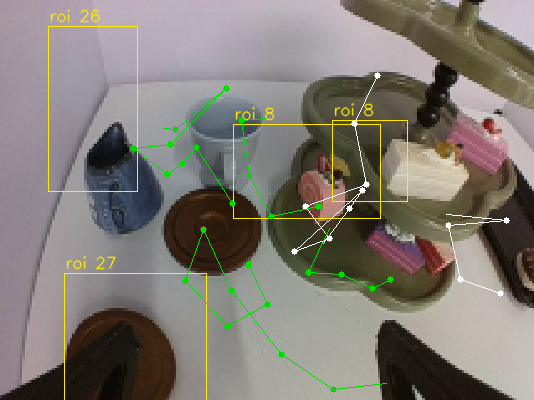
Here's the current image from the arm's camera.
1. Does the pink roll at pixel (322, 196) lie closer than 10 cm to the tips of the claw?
No.
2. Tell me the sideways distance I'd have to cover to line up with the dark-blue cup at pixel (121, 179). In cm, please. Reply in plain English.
It's 13.8 cm left.
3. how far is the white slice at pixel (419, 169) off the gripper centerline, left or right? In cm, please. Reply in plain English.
11.5 cm right to line up with the white slice at pixel (419, 169).
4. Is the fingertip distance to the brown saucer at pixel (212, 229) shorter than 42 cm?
Yes.
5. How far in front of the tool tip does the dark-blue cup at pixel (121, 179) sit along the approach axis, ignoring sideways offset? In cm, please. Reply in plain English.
Approximately 18.0 cm.
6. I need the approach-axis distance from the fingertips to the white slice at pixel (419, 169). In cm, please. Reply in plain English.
Approx. 11.1 cm.
